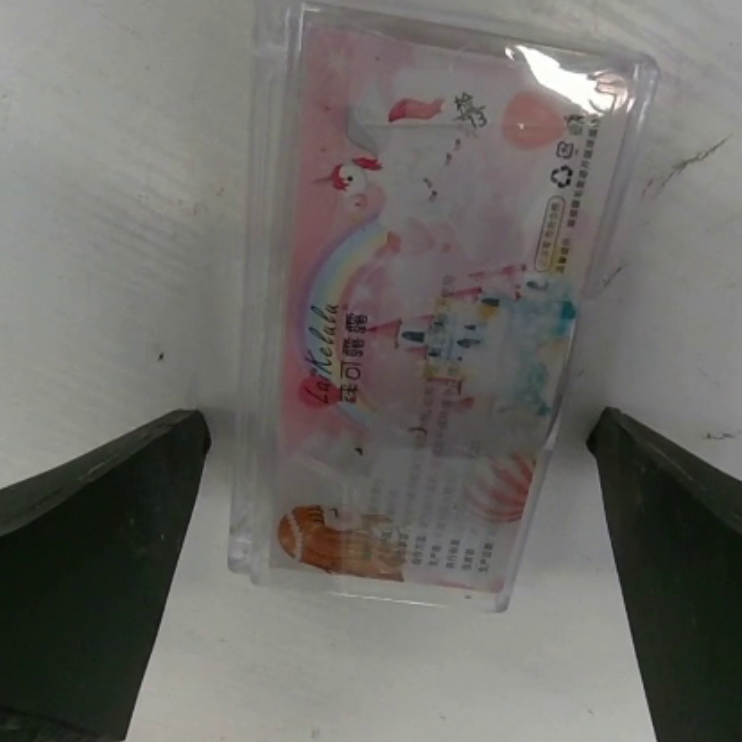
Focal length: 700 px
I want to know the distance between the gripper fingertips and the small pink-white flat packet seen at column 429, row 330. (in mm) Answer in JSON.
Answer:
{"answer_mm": 32}
